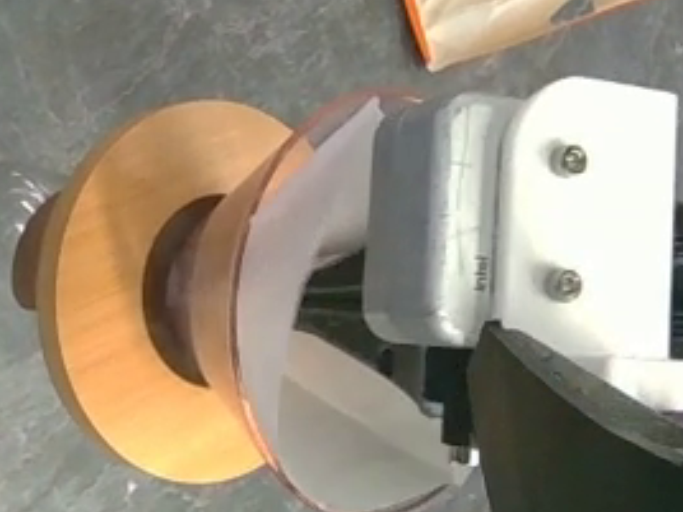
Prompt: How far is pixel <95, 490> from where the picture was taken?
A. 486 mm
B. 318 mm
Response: A. 486 mm

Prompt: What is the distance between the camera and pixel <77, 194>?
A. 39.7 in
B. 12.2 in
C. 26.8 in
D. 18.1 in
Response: B. 12.2 in

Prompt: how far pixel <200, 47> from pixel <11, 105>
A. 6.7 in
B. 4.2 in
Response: B. 4.2 in

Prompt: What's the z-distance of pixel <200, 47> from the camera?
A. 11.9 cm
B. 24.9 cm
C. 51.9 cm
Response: C. 51.9 cm

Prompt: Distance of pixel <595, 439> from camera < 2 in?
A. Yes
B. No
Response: B. No

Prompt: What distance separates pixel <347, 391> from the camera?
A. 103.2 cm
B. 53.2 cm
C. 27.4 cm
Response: C. 27.4 cm

